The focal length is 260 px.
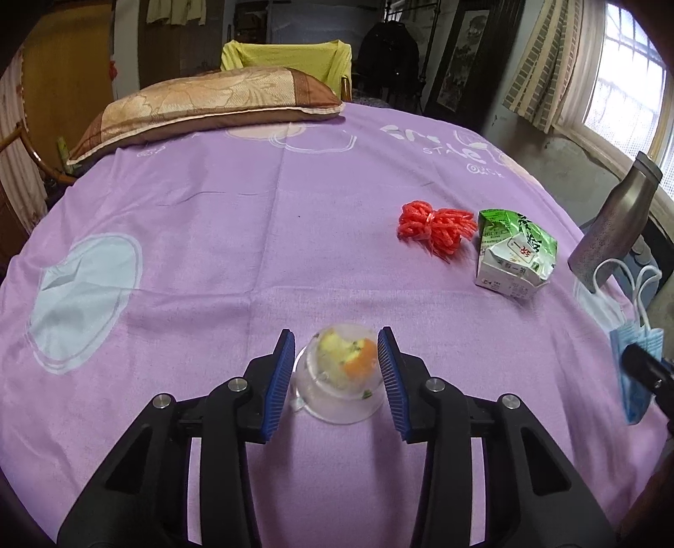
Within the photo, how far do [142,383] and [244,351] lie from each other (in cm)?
7.0

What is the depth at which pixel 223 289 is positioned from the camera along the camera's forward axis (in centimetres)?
16.3

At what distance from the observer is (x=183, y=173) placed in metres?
0.264

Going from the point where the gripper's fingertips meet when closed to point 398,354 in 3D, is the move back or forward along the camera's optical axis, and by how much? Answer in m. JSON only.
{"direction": "back", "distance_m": 0.033}

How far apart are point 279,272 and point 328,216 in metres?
0.078

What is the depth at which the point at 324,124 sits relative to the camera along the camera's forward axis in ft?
1.386

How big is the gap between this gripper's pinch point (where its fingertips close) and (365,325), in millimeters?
34

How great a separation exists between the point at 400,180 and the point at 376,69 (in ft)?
6.943

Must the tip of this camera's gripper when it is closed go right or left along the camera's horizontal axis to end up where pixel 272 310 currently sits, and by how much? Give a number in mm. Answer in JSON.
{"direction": "left", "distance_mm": 40}

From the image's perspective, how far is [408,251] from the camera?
210 mm

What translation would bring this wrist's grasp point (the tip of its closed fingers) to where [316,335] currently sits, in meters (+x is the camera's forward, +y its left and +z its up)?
(0.015, 0.011, -0.002)

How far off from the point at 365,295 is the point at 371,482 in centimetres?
11.8

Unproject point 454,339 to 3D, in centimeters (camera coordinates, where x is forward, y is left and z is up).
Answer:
(15.8, -7.9, -4.6)

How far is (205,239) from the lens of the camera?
192 mm

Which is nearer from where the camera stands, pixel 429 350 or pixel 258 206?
pixel 429 350

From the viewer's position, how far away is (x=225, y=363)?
0.427ft

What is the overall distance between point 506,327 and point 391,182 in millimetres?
204

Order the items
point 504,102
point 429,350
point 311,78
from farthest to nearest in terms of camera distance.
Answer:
point 504,102
point 311,78
point 429,350

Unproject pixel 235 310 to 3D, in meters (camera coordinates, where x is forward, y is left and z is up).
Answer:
(0.152, 0.063, -0.025)

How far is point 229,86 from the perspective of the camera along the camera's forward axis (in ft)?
1.168

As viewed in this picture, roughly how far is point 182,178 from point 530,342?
391mm

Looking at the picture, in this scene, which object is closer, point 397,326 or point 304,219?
point 397,326

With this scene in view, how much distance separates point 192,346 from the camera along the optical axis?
0.133m

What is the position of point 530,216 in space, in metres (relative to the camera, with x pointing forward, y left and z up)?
(0.303, -0.288, 0.082)

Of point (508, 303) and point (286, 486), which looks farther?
point (508, 303)

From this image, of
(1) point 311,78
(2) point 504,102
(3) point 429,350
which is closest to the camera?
(3) point 429,350

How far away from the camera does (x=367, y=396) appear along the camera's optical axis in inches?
4.89
